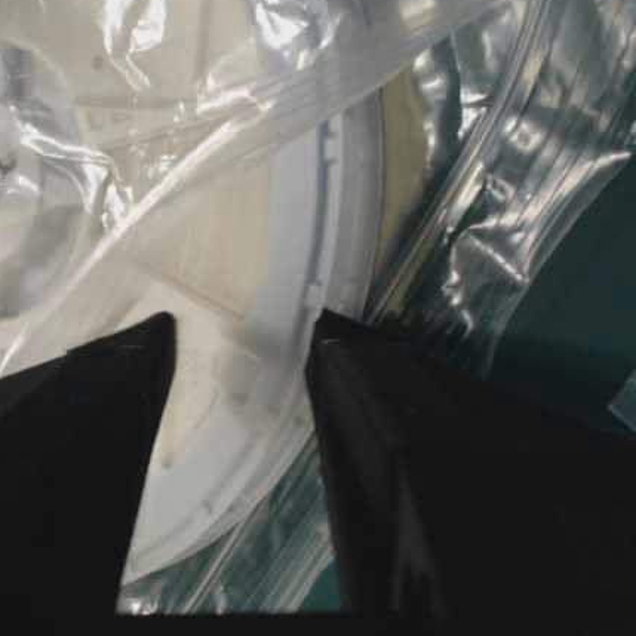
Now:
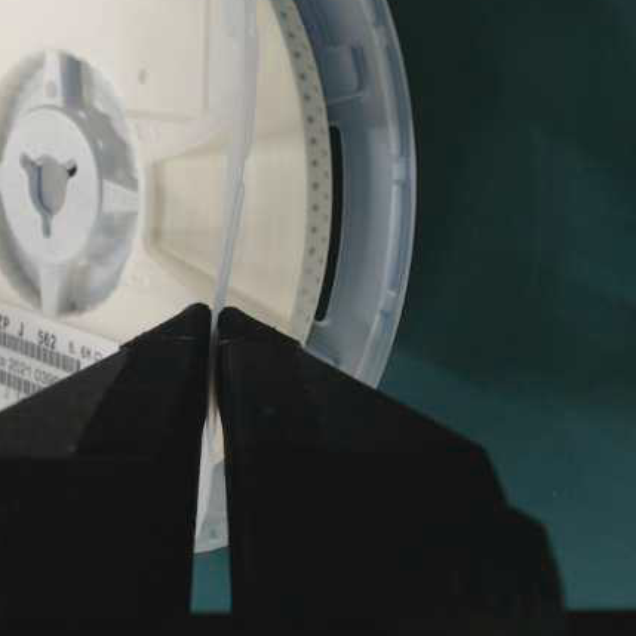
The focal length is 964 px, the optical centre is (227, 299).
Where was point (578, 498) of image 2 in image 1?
out of view
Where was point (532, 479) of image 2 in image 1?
out of view
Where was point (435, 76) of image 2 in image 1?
out of view
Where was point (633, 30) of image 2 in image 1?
out of view
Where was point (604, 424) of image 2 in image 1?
out of view
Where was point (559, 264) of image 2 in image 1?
out of view
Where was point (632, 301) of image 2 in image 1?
out of view
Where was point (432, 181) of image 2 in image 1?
out of view
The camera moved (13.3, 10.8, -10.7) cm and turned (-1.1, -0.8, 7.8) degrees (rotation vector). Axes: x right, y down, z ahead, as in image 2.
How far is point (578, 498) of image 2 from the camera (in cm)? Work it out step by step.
Same point in image 1: out of view, so can't triangulate
Depth ≈ 17.2 cm
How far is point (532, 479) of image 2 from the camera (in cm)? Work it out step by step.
Same point in image 1: out of view, so can't triangulate
Depth ≈ 17.6 cm
